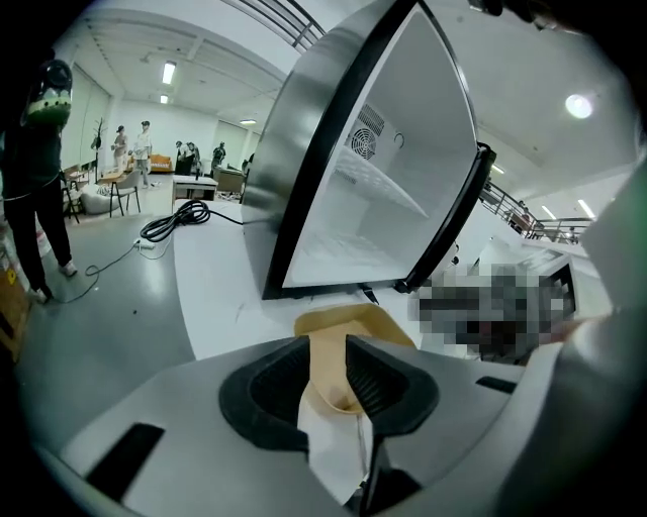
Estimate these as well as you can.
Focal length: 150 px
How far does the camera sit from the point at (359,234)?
I'd say 51.2 cm.
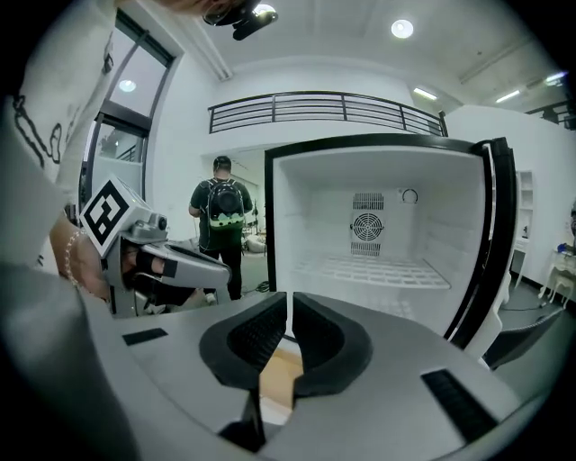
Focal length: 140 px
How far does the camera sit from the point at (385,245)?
I'd say 35.3 cm.
